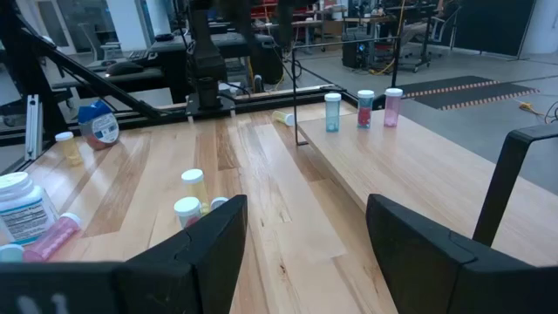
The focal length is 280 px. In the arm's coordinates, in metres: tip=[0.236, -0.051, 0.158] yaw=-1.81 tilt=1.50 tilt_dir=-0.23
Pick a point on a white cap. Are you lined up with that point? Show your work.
White cap: at (193, 175)
Where the gripper would land if lowered vertically: below the picture
Error right in the picture ≈ -0.131 m
Error up in the picture ≈ 0.218 m
Picture right, in the arm's axes = (cos(yaw), sin(yaw)) = (cos(-1.81), sin(-1.81)) = (-0.237, -0.972)
Picture up, in the arm's axes = (-sin(yaw), cos(yaw)) = (0.972, -0.237)
Move = error right × picture right + error up × picture up = -0.131 × (-0.237, -0.972) + 0.218 × (0.972, -0.237) = (0.243, 0.076) m
Target = tip + move = (0.236, -0.051) + (0.243, 0.076) = (0.479, 0.025) m
Length of the move = √(0.243² + 0.076²) = 0.255 m
Lined up (within 0.02 m)? 0.255 ≥ 0.02, so no
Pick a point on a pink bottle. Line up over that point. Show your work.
Pink bottle: at (394, 92)
Where the gripper would land if lowered vertically: below the picture
Error right in the picture ≈ 0.169 m
Error up in the picture ≈ 0.373 m
Picture right, in the arm's axes = (cos(yaw), sin(yaw)) = (cos(-1.81), sin(-1.81)) = (-0.237, -0.972)
Picture up, in the arm's axes = (-sin(yaw), cos(yaw)) = (0.972, -0.237)
Move = error right × picture right + error up × picture up = 0.169 × (-0.237, -0.972) + 0.373 × (0.972, -0.237) = (0.323, -0.253) m
Target = tip + move = (0.236, -0.051) + (0.323, -0.253) = (0.559, -0.304) m
Length of the move = √(0.323² + (-0.253)²) = 0.410 m
Lined up before moving (within 0.02 m)? 0.410 ≥ 0.02, so no
